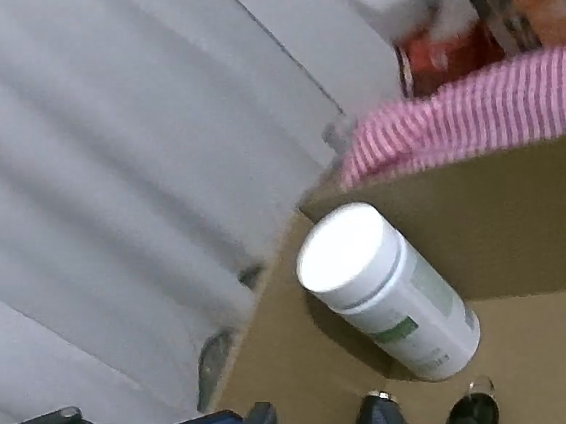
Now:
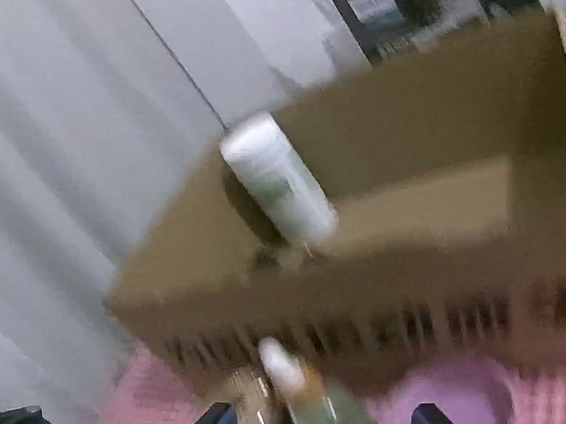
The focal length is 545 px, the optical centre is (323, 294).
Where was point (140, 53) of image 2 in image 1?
out of view
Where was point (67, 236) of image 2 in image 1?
[123, 216]
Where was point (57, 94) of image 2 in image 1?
[89, 56]
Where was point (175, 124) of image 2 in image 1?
[233, 66]
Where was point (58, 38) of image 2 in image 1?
out of view
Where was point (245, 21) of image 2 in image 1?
out of view
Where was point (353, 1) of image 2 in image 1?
out of view
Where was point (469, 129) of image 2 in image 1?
out of view
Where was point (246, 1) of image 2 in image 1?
out of view
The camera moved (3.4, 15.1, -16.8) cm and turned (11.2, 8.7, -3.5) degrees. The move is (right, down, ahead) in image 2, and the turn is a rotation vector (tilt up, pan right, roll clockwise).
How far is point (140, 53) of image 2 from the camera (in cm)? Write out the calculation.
In image 1: out of view, so can't triangulate
Depth ≈ 138.9 cm
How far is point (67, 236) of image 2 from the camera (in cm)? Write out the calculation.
In image 1: (123, 216)
Lens distortion: too large to triangulate
Depth ≈ 119.8 cm
